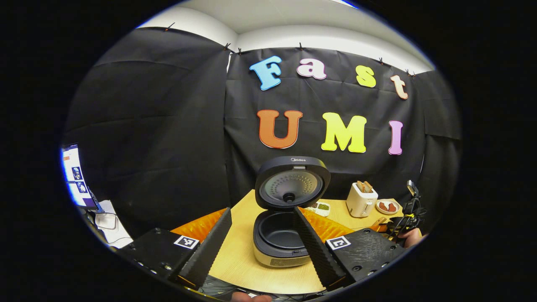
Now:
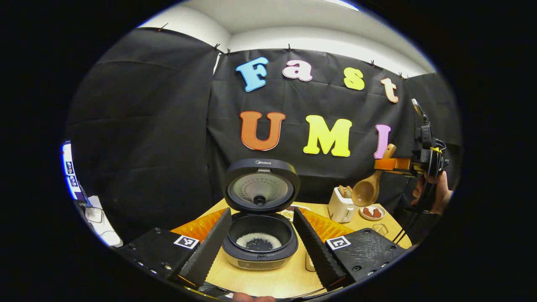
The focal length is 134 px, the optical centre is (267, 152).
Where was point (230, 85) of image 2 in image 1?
[245, 84]
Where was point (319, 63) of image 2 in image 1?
[331, 62]
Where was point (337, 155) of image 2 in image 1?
[353, 152]
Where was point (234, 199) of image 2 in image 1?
[264, 197]
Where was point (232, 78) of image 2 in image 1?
[246, 77]
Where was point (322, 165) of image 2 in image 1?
[339, 162]
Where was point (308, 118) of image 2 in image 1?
[324, 115]
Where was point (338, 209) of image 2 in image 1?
[357, 203]
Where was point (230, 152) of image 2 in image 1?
[248, 151]
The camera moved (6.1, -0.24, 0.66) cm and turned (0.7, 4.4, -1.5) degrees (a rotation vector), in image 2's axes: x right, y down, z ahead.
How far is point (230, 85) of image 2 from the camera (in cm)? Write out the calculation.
In image 1: (245, 84)
Lens distortion: too large to triangulate
Depth ≈ 90.1 cm
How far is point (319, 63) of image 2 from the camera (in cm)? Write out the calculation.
In image 1: (331, 62)
Lens distortion: too large to triangulate
Depth ≈ 77.2 cm
